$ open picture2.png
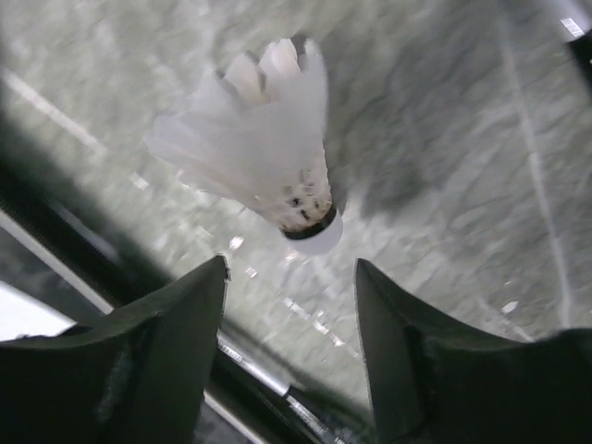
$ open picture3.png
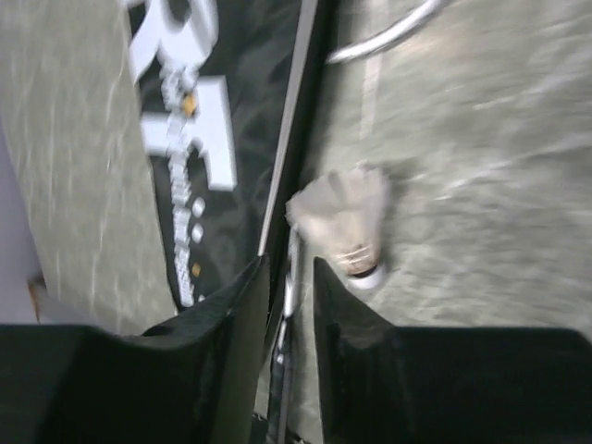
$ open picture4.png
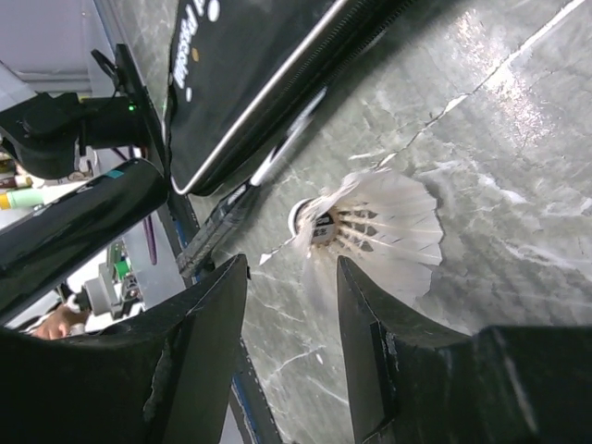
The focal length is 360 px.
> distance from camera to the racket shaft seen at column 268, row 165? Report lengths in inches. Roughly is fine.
9
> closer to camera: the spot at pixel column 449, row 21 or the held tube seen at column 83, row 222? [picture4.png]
spot at pixel column 449, row 21
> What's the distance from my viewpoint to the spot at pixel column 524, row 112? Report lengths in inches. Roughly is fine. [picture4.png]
5
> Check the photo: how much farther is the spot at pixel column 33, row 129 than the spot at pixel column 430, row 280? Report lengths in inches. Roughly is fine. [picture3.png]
7
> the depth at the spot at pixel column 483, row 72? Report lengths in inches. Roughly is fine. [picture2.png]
5
